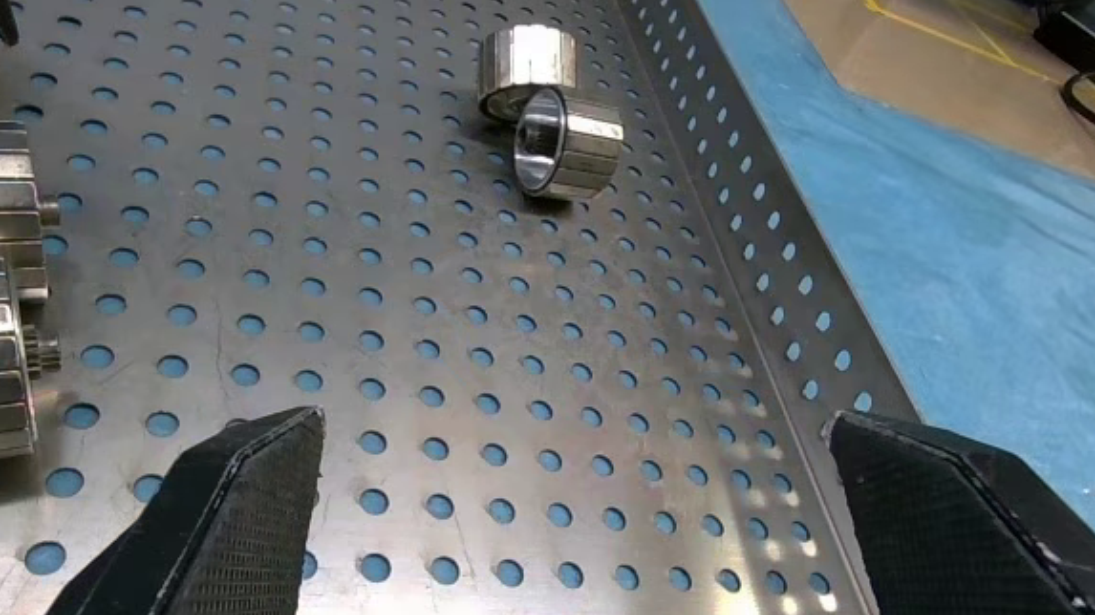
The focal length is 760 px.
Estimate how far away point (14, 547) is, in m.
0.132
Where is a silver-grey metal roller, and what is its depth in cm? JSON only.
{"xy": [524, 58], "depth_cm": 24.4}
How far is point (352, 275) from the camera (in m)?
0.200
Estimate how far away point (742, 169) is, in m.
0.272
